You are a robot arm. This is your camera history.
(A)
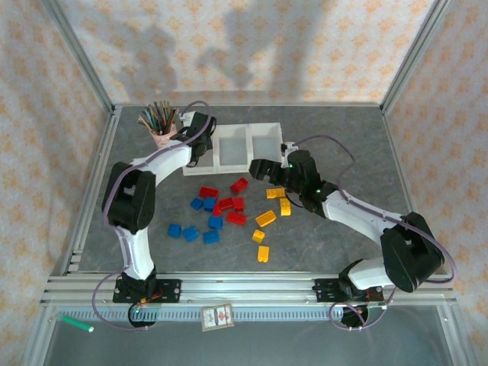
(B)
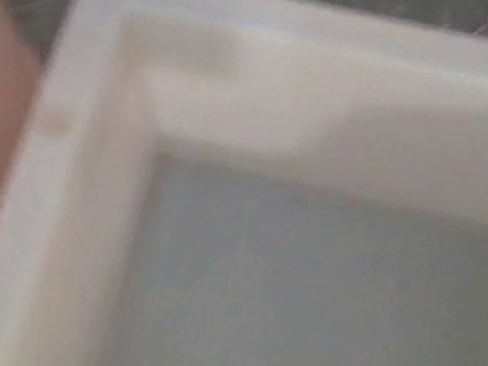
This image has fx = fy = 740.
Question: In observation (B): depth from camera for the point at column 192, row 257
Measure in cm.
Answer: Measured from the camera, the point at column 192, row 257 is 20 centimeters away.

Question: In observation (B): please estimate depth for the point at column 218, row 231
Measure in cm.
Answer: From the lens, the point at column 218, row 231 is about 20 centimeters away.

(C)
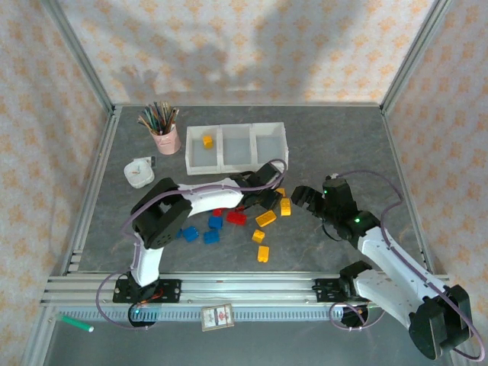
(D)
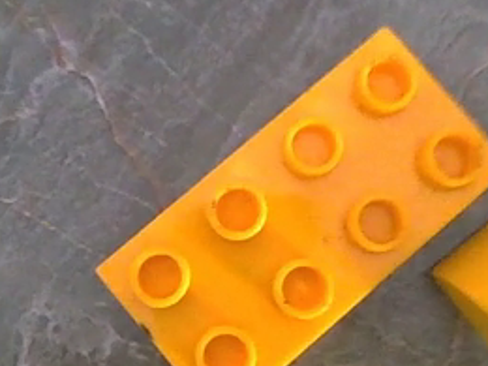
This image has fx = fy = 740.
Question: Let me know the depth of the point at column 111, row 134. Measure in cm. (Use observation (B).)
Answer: From where the picture was taken, the point at column 111, row 134 is about 15 centimeters away.

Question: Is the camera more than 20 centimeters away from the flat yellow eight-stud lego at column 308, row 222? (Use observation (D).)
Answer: no

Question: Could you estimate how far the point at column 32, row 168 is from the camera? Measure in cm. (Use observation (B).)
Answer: Measured from the camera, the point at column 32, row 168 is 13 centimeters away.

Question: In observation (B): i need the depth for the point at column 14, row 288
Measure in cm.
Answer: The range from the camera to the point at column 14, row 288 is 12 centimeters.

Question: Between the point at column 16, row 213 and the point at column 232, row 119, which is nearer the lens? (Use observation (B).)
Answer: From the camera's viewpoint, the closer of the point at column 232, row 119 and the point at column 16, row 213 is the point at column 16, row 213.

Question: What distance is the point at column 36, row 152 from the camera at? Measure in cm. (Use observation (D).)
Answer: The point at column 36, row 152 lies at roughly 13 centimeters from the camera.

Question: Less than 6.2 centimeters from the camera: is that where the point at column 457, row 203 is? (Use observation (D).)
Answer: no

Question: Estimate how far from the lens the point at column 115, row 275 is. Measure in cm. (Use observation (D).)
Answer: The point at column 115, row 275 lies at roughly 12 centimeters from the camera.

